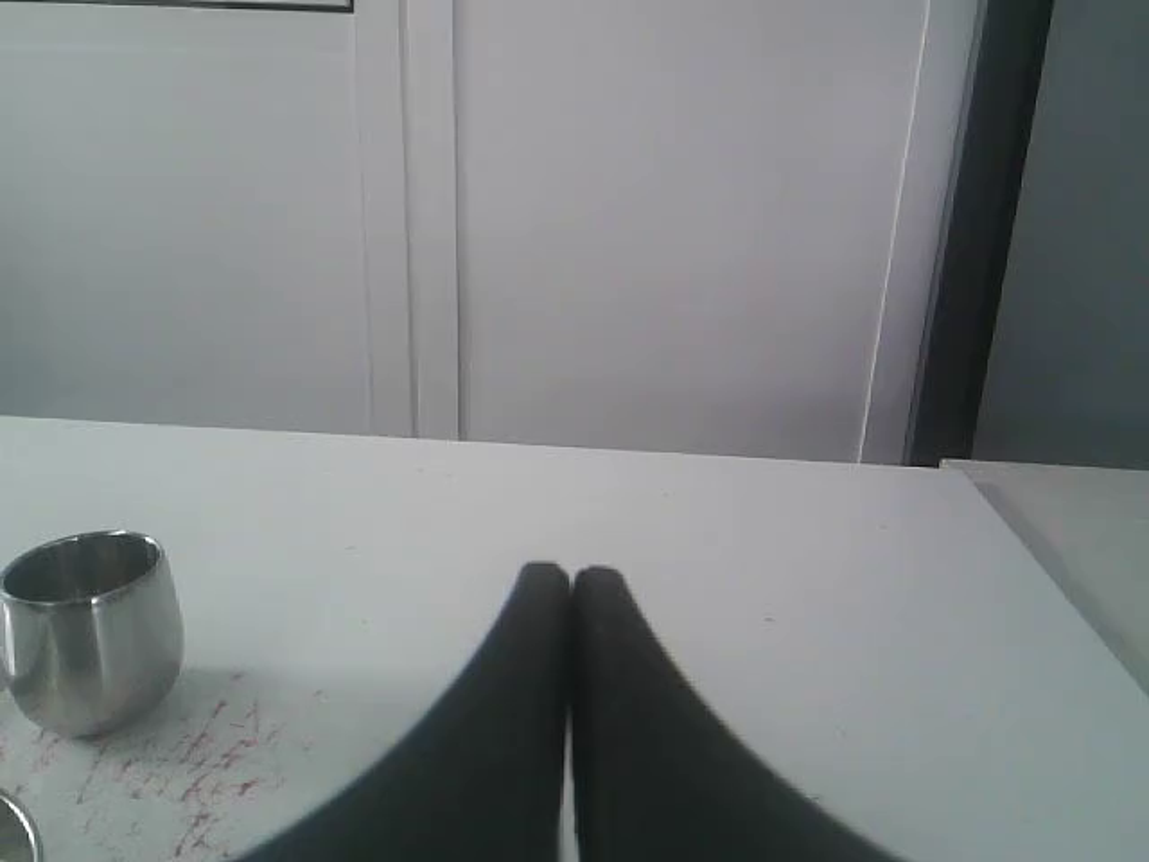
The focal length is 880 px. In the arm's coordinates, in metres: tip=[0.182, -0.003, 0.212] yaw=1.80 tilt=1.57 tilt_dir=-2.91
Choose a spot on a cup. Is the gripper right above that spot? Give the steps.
Cup: at (90, 629)
Spot straight below the gripper: below the image
Error right in the image ~ -0.210 m
Error up in the image ~ 0.231 m
Image right, in the arm's axes = (cos(yaw), sin(yaw)) = (cos(1.80), sin(1.80)) = (-0.227, 0.974)
Image up, in the arm's axes = (-sin(yaw), cos(yaw)) = (-0.974, -0.227)
Move = error right * image right + error up * image up = -0.210 * (-0.227, 0.974) + 0.231 * (-0.974, -0.227) = (-0.177, -0.257) m
Goal = tip + move = (0.182, -0.003) + (-0.177, -0.257) = (0.005, -0.260) m
Length of the move = sqrt((-0.177)**2 + (-0.257)**2) = 0.312 m
Lined up (within 0.02 m)? 0.312 >= 0.02, so no
